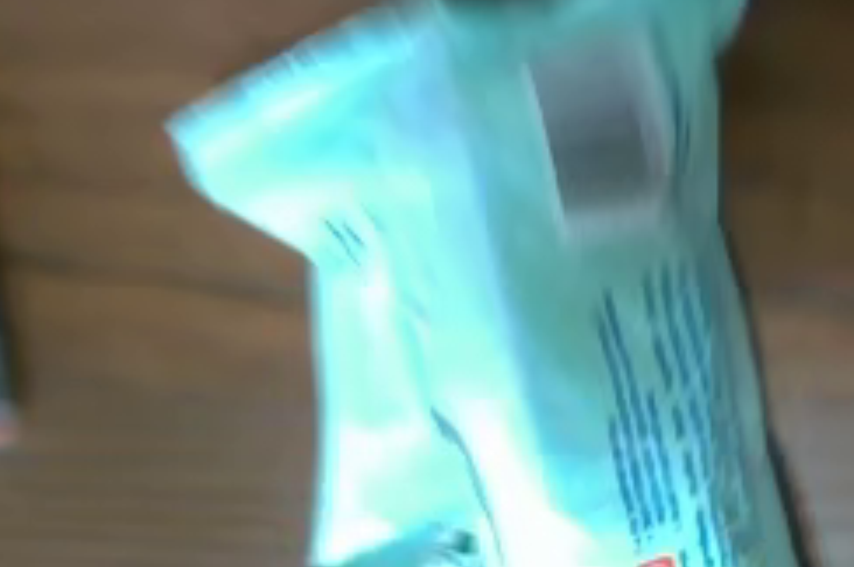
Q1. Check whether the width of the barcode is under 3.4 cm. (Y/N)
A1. Y.

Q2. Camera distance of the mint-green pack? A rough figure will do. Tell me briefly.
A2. Approximately 16 cm.

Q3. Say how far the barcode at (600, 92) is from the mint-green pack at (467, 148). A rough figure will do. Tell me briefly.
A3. 2 cm or so.

